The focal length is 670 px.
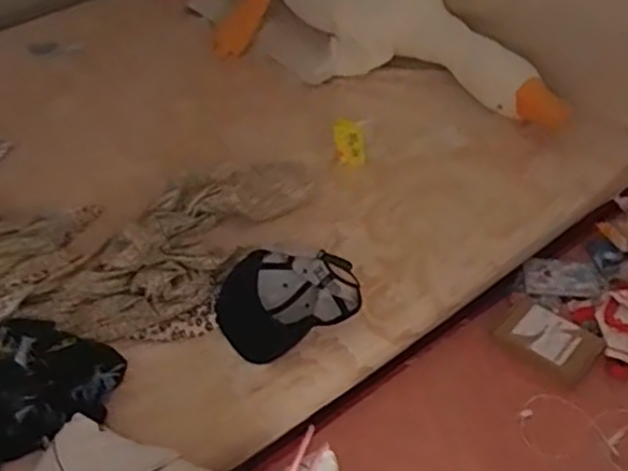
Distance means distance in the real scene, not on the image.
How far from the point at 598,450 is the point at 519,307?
32.0 cm

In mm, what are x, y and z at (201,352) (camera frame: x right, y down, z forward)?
(-203, 212, 1239)

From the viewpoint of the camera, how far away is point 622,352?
4.012 ft

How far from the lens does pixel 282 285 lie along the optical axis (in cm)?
127.9

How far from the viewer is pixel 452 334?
134.5 cm

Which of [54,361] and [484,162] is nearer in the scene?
[54,361]

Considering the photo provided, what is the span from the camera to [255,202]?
147.2cm

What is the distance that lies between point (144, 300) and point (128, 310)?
0.112ft

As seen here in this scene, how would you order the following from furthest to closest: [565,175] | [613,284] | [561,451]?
[565,175] → [613,284] → [561,451]

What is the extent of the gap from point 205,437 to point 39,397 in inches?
10.81

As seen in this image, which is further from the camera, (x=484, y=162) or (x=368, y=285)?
(x=484, y=162)

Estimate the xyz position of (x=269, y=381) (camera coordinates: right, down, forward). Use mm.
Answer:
(-77, 255, 1181)

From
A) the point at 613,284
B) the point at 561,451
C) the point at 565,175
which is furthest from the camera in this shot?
the point at 565,175

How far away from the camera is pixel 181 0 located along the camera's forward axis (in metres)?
2.002

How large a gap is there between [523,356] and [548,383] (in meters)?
0.068

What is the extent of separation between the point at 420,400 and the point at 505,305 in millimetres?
291

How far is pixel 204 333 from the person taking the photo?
49.51 inches

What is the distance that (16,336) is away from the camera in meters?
1.235

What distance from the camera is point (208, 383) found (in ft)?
3.942

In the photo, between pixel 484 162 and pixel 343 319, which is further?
pixel 484 162

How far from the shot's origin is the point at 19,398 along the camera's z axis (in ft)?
3.774

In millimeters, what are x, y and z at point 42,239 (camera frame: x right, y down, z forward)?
(-523, 8, 1341)

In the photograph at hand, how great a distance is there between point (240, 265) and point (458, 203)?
20.99 inches
